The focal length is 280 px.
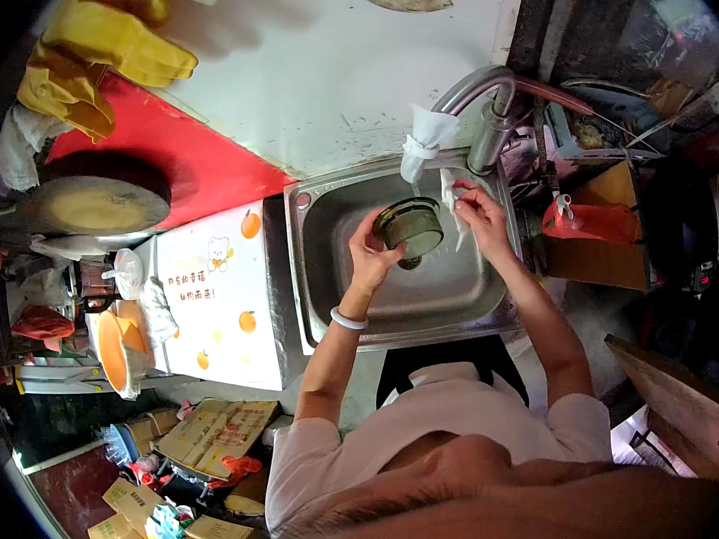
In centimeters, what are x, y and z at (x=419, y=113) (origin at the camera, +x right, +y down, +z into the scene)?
(5.0, -13.5, 20.8)

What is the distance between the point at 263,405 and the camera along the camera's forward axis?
1418mm

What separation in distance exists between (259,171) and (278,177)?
57 mm

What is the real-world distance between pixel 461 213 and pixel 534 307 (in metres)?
0.170

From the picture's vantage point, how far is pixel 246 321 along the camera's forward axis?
660 millimetres

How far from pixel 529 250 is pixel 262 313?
1.167 m

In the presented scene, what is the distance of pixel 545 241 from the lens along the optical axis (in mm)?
1050

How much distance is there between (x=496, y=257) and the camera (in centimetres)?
34.6

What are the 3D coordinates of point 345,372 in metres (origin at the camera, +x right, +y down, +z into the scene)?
(-0.024, 0.163, 0.418)

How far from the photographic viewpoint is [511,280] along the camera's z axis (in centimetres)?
34.4

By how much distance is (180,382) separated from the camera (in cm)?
160.6

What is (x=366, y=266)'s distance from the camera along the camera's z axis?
39.9 cm

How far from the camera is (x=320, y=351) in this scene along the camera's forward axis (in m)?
0.415

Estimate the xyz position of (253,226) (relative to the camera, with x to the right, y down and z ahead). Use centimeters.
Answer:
(-26.7, -10.7, 65.4)

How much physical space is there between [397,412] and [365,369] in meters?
1.046

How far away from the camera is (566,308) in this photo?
1.036 metres
